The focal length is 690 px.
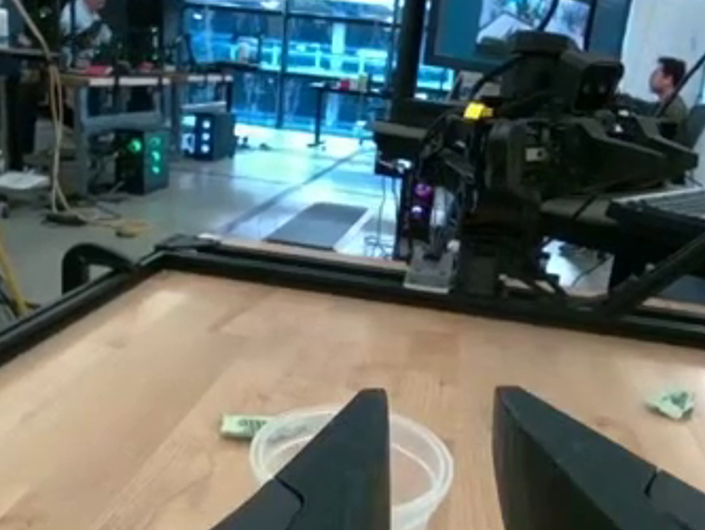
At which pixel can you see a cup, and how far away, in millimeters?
(422, 469), 376 millimeters

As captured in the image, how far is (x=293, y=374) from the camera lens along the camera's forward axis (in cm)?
57.0

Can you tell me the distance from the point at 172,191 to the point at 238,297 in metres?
4.167

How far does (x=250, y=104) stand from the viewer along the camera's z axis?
509.8 cm

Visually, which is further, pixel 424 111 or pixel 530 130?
pixel 424 111

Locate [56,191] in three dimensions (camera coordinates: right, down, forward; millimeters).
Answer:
(-1803, -441, 4228)

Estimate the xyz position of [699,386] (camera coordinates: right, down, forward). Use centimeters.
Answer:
(32.2, 11.3, 62.1)

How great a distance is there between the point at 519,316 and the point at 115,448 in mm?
464

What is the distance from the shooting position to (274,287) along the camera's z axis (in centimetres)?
78.5

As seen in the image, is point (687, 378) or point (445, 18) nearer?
point (687, 378)

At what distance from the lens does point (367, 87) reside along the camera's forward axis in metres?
4.813

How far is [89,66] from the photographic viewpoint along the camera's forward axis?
447.1cm

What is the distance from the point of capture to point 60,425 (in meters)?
0.459

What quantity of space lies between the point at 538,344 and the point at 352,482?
0.652 m

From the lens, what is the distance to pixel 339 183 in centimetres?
490.5

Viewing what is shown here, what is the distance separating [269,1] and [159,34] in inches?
31.52

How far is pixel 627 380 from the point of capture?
622 millimetres

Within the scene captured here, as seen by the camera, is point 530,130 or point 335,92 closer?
point 530,130
